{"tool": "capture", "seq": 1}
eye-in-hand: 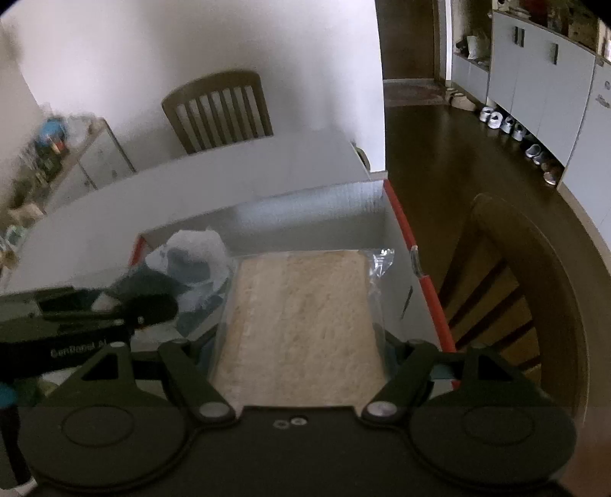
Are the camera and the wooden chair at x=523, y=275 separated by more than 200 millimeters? yep
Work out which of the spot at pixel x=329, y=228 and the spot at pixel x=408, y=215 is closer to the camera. the spot at pixel x=329, y=228
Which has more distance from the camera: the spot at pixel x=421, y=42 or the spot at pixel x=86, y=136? the spot at pixel x=421, y=42
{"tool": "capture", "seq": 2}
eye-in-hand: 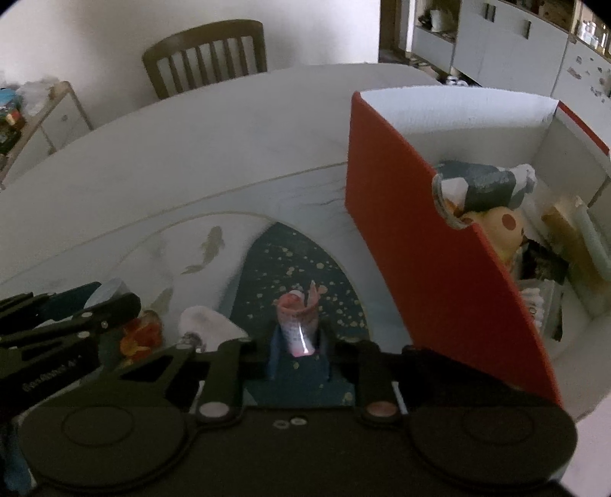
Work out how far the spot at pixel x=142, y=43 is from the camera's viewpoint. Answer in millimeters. 687 millimeters
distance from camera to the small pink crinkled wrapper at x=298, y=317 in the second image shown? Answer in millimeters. 132 millimeters
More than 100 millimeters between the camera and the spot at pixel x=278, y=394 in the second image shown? yep
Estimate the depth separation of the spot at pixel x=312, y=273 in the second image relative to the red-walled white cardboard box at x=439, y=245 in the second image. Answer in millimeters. 91 millimeters
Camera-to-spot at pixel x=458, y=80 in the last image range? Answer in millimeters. 1757 millimeters
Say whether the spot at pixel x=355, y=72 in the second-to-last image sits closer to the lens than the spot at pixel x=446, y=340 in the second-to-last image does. nope
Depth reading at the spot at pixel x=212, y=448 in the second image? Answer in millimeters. 43 millimeters
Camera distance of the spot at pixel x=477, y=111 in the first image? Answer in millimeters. 1847 millimeters
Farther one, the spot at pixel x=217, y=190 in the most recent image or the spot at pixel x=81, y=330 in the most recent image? the spot at pixel x=217, y=190 in the most recent image
